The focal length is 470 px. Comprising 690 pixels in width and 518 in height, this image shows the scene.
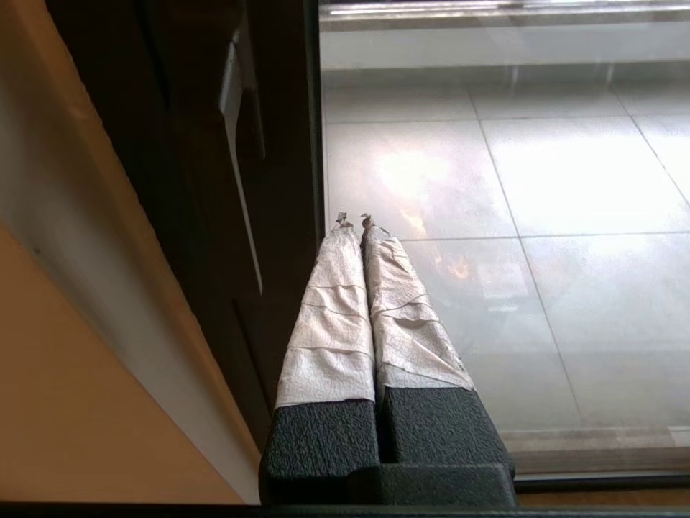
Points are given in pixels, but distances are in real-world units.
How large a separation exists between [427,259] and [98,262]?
1.28 meters

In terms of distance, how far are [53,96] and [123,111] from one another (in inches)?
1.13

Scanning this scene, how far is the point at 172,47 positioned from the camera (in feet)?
0.55

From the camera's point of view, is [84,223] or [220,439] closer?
[84,223]

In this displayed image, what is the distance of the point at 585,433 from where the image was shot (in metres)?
1.19

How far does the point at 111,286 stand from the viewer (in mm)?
205

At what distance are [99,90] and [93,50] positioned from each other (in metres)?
0.01

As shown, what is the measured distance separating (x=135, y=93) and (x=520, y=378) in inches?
50.64

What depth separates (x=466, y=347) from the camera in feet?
4.31

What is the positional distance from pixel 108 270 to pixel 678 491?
53.20 inches

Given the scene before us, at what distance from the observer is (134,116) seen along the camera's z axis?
187 millimetres

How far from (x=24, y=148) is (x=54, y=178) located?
0.059 ft

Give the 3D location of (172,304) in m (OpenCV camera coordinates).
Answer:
(-0.107, 0.029, 0.287)

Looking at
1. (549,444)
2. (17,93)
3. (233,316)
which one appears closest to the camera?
(17,93)

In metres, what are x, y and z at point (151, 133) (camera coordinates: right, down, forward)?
(-0.081, -0.052, 0.193)

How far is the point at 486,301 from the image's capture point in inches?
54.42

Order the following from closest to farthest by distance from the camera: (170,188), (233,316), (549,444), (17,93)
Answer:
(17,93) < (170,188) < (233,316) < (549,444)

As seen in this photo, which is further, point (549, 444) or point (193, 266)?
point (549, 444)

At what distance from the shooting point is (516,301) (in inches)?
54.33

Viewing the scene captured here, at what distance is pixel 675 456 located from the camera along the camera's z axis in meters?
1.14

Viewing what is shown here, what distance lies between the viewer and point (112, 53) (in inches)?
6.57

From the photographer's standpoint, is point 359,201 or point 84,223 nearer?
point 84,223

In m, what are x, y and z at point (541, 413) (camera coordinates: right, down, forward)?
(0.501, 0.395, 1.222)
